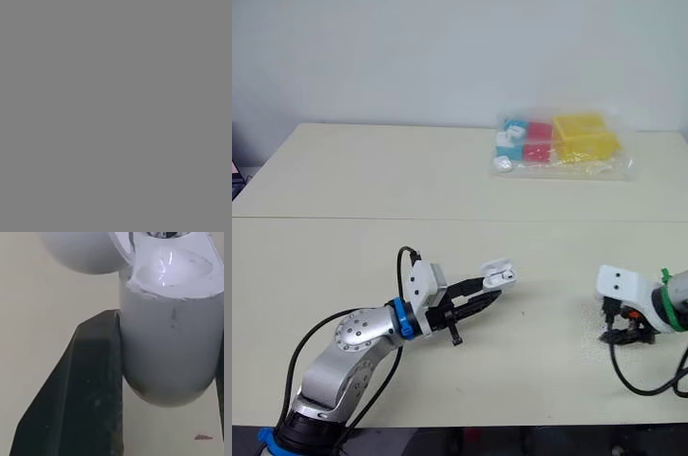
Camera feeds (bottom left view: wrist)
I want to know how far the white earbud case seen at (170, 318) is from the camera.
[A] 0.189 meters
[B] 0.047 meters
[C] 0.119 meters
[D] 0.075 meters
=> D
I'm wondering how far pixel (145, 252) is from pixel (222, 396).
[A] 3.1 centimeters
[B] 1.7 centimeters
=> A
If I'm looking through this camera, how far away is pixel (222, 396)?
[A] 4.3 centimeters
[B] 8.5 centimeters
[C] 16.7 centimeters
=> B
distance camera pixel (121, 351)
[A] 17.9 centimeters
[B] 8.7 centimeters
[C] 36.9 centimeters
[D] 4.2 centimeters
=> B
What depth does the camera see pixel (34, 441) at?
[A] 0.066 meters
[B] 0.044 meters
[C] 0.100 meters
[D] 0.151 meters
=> A
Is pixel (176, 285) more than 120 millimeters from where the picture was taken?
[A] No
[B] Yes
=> A
